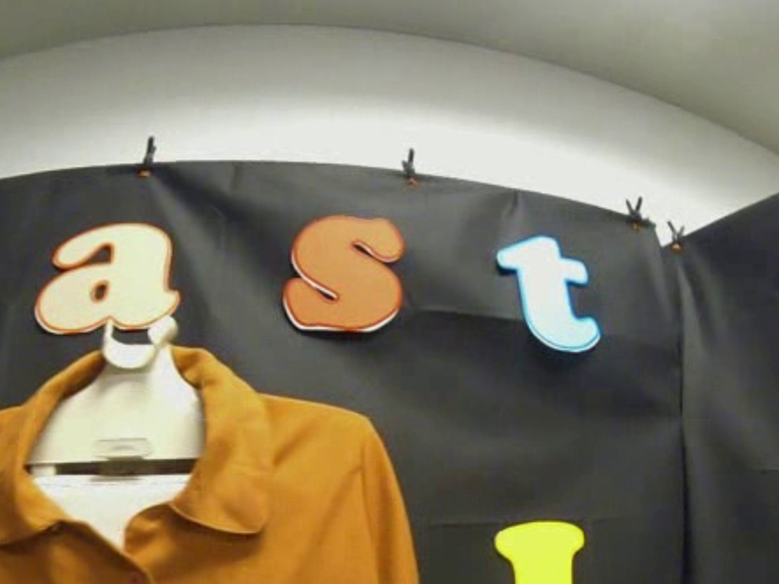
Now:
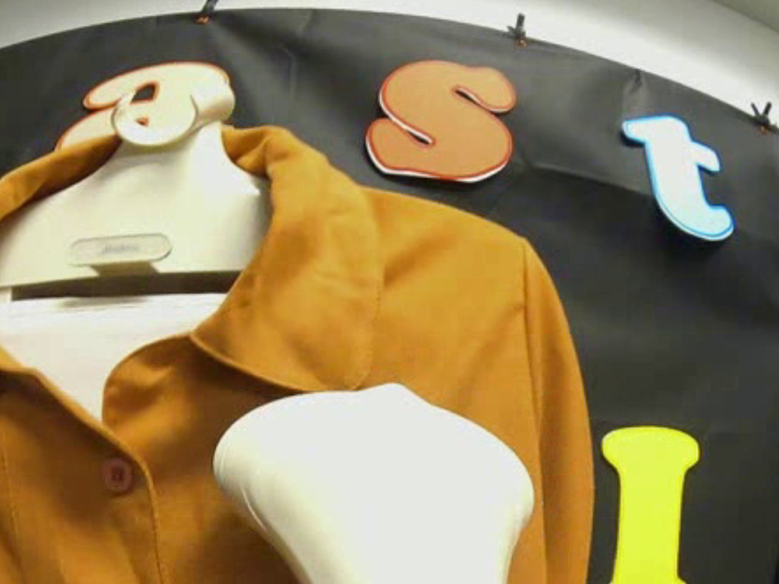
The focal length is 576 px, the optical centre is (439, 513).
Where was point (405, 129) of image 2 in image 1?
[314, 286]
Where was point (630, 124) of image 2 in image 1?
[505, 251]
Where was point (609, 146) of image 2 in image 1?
[485, 278]
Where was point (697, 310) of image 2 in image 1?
[571, 415]
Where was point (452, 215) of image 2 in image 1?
[320, 408]
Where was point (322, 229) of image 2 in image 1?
[237, 434]
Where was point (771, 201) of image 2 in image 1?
[641, 298]
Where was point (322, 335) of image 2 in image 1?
[240, 500]
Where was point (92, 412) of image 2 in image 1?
[118, 546]
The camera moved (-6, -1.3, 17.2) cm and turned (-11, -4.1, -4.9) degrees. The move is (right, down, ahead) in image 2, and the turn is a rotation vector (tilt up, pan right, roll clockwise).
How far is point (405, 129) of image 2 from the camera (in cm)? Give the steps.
In image 1: (314, 286)
Lens distortion: too large to triangulate
Depth ≈ 59.8 cm
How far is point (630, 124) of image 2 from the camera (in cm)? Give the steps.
In image 1: (505, 251)
Lens distortion: too large to triangulate
Depth ≈ 67.4 cm
